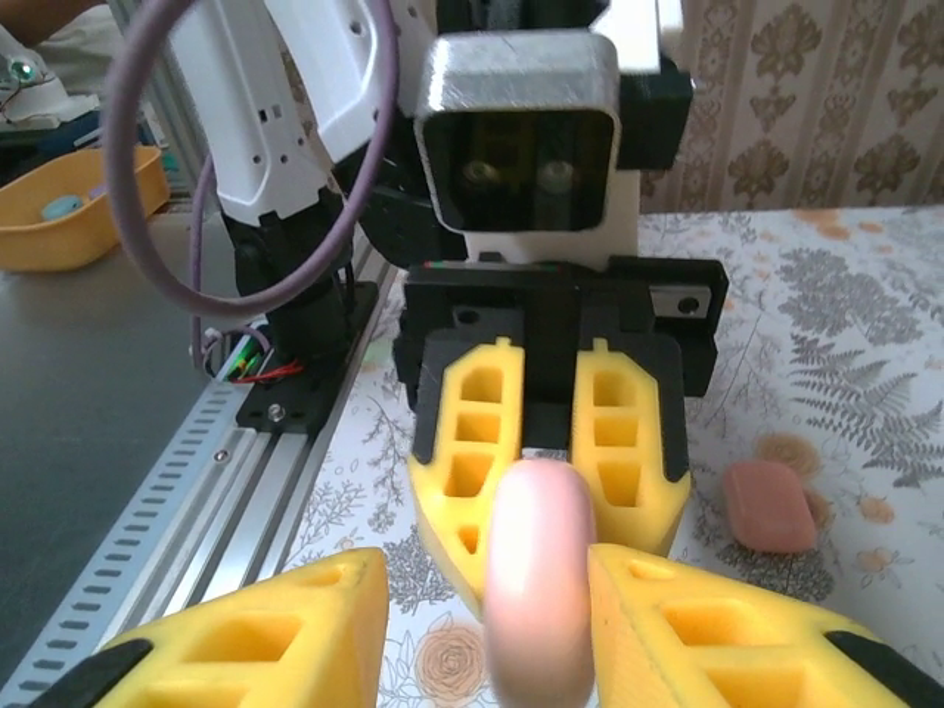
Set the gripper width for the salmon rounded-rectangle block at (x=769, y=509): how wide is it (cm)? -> 4.5 cm.
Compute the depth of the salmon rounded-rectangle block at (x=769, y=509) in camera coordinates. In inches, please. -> 13.1 in.
